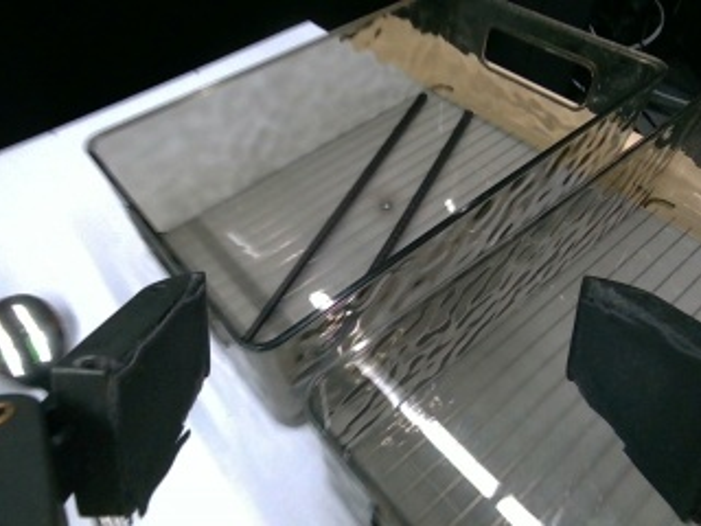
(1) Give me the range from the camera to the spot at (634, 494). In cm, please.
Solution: about 19.0 cm
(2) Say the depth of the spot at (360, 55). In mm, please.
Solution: about 309 mm
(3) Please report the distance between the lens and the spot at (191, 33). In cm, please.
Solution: about 56.3 cm
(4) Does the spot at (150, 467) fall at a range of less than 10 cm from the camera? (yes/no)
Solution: yes
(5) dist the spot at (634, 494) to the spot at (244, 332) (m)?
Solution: about 0.185 m
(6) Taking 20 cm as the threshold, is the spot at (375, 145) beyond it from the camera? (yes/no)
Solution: yes
